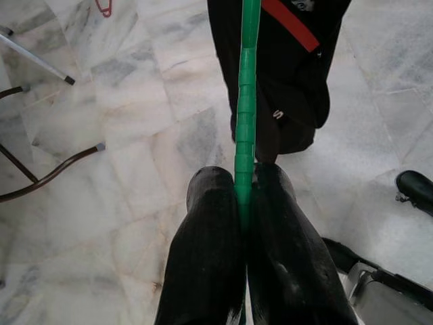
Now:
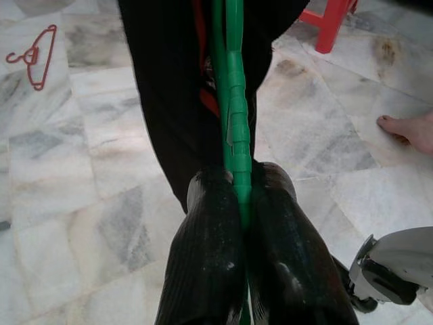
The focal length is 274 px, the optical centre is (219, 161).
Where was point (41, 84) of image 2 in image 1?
[109, 9]
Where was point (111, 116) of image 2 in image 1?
[178, 37]
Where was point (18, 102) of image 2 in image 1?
[92, 31]
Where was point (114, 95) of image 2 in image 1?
[179, 13]
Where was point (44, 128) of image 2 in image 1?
[118, 55]
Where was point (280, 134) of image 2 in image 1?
[369, 39]
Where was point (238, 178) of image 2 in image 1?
on the gripper
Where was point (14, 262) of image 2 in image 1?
[113, 177]
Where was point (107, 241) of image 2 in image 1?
[186, 160]
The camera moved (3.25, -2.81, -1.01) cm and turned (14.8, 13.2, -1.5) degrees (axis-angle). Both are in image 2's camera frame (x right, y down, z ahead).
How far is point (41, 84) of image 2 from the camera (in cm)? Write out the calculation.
Same point in image 1: (109, 9)
Lens distortion: small
Without the rotation = (109, 9) rotated by (-14.8, -13.2, 1.5) degrees = (47, 76)
Shift in y = 76 − 84 = -8 px, too small to triangulate
Depth by eye ≈ 105.7 cm
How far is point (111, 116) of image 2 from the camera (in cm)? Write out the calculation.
Same point in image 1: (178, 37)
Lens distortion: small
Without the rotation = (178, 37) rotated by (-14.8, -13.2, 1.5) degrees = (118, 109)
Shift in x = 118 − 111 = 7 px, too small to triangulate
Depth by eye ≈ 98.8 cm
